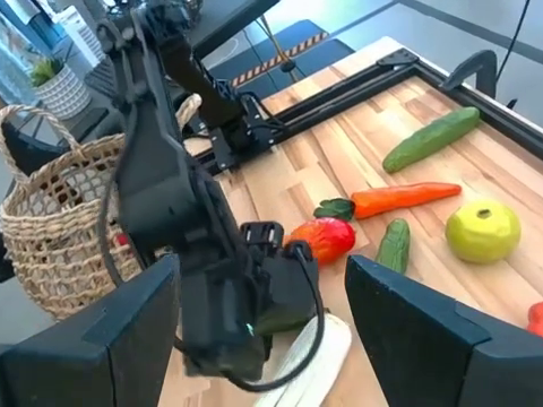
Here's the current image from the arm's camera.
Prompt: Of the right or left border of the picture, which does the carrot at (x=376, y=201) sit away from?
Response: Left

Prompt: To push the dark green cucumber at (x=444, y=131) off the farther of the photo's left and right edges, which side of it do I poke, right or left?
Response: Right

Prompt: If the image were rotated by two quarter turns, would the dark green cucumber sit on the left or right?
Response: Left

